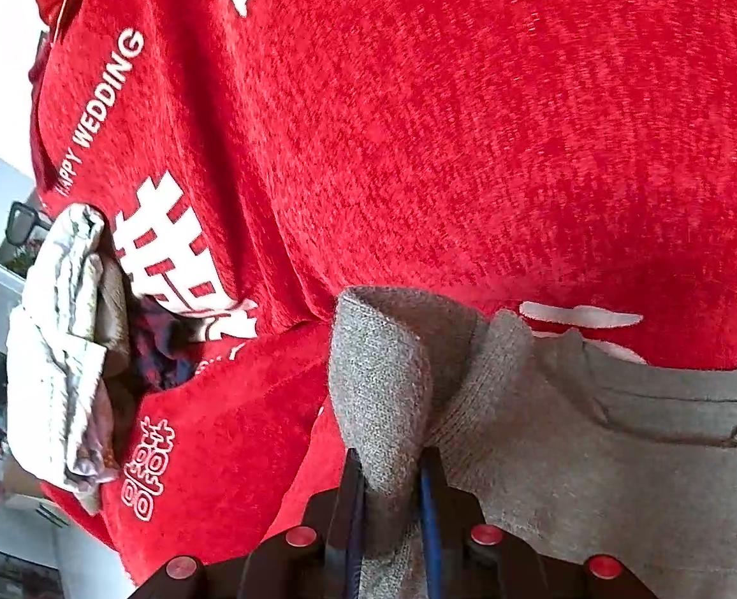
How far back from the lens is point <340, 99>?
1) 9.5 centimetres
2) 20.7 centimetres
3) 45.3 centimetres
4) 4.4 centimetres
2

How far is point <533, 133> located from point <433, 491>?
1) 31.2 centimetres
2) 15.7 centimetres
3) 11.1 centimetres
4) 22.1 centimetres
2

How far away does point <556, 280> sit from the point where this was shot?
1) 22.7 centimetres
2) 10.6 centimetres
1

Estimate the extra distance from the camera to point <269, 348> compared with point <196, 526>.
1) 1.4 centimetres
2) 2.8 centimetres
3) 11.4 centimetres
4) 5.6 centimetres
3

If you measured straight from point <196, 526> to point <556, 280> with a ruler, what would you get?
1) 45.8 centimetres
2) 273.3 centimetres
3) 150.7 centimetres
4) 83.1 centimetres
1

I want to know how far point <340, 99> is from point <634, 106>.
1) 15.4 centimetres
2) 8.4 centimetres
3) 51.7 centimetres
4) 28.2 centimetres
1

